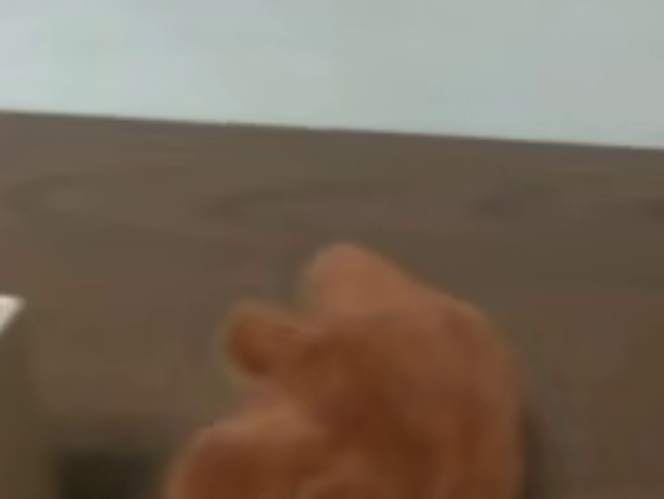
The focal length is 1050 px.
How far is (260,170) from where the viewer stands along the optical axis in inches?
22.72

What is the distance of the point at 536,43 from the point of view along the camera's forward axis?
0.58 metres

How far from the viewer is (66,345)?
0.44 metres

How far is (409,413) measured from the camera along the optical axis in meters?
0.29

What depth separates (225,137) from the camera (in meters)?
0.62

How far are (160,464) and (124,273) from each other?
13.1 cm

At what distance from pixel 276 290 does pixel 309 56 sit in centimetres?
18.1

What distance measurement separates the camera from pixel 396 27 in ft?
1.92

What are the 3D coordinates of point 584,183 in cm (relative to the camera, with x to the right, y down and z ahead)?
(13.8, -3.6, 56.1)

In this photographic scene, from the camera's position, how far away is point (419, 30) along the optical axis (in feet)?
1.92

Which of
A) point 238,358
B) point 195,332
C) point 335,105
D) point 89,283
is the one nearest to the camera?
point 238,358

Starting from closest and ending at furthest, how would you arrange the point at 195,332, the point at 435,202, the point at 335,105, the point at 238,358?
1. the point at 238,358
2. the point at 195,332
3. the point at 435,202
4. the point at 335,105

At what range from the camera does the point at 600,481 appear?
35.5cm

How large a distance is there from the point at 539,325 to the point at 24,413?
22.9cm

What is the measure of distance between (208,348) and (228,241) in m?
0.09

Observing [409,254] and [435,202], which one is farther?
[435,202]

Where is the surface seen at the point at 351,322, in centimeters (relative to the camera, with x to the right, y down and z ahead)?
(0.7, 2.1, 30.1)

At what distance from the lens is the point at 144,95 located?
63.1 centimetres

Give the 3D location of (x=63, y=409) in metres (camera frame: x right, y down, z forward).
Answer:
(-0.095, 0.059, 0.405)

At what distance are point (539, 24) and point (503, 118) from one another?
59mm

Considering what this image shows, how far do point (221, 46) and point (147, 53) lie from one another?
4.3cm

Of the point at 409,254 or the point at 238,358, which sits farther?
the point at 409,254

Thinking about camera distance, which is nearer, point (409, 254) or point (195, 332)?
point (195, 332)
